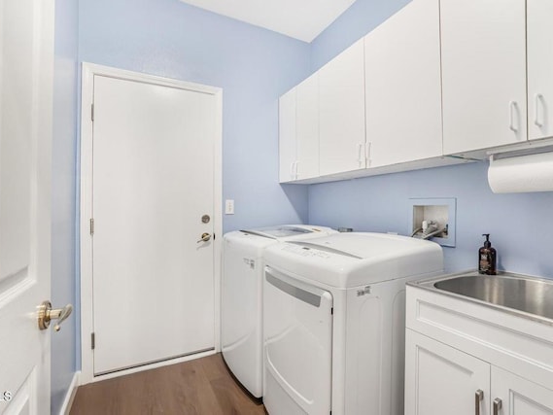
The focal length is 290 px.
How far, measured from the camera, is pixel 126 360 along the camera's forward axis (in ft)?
6.87

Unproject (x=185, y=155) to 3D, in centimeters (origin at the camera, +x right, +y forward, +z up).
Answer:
(-71, 228, 40)

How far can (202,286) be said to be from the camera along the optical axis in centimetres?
233

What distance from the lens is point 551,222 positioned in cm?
119

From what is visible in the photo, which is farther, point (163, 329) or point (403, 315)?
point (163, 329)

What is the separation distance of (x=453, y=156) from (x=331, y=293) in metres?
0.83

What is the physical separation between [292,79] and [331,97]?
968mm

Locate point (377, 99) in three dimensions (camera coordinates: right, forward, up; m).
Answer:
(0.55, 1.59, 0.59)

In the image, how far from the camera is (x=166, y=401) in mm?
1790

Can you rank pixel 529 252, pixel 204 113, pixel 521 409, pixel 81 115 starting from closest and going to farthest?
1. pixel 521 409
2. pixel 529 252
3. pixel 81 115
4. pixel 204 113

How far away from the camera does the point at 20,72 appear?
0.61m

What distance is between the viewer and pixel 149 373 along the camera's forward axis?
2089 millimetres

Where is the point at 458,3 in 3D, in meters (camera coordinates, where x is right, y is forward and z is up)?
(0.75, 1.19, 0.84)

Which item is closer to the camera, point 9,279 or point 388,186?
point 9,279

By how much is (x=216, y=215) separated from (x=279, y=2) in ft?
5.72

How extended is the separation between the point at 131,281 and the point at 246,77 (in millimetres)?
1892

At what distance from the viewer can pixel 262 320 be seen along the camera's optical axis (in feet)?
5.59

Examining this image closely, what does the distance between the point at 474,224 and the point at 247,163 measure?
5.67 ft

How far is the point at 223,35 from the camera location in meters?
2.45

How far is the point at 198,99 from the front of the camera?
234 cm

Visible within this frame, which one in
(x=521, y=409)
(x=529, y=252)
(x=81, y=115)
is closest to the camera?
(x=521, y=409)

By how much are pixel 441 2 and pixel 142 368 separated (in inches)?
110

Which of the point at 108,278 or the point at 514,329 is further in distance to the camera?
the point at 108,278
